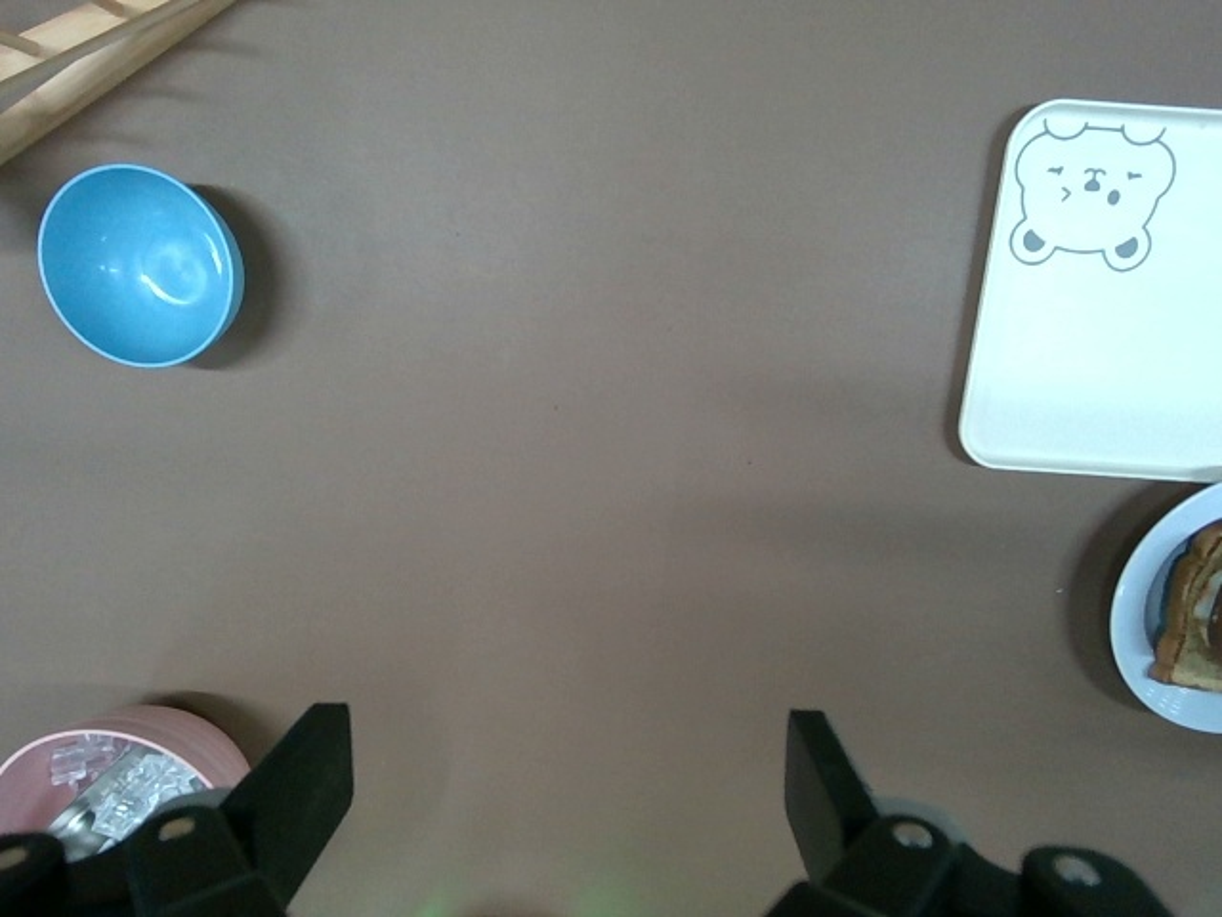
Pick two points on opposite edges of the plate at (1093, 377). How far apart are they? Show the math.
Real size ≈ 26.9 cm
Edge pixels: (1089, 472), (1113, 105)
Size in the image = √((1113 - 1089)² + (472 - 105)²) = 368 px
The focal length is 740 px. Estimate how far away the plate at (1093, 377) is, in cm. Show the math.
Depth = focal length · real size / size in the image = 740 · 26.9 / 368 = 54.1 cm
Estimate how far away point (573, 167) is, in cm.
53.7
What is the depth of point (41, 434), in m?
0.583
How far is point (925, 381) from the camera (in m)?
0.569
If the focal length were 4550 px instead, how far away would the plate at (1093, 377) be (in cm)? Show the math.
Depth = focal length · real size / size in the image = 4550 · 26.9 / 368 = 332.6 cm
